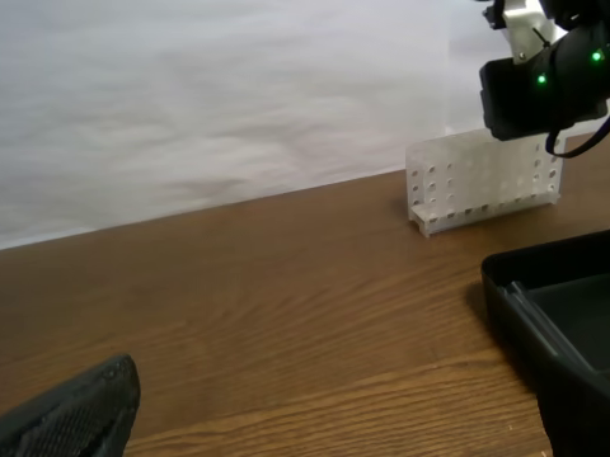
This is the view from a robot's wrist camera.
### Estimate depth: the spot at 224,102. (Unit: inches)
Depth: 22.7 inches.

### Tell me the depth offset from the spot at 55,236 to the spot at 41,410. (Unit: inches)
My estimate is -22.4 inches.

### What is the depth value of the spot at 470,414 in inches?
Around 10.6 inches.

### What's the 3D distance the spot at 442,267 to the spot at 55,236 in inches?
~22.3 inches

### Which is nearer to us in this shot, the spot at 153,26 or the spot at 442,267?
the spot at 442,267

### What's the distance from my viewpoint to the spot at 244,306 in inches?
Roughly 16.4 inches from the viewpoint.

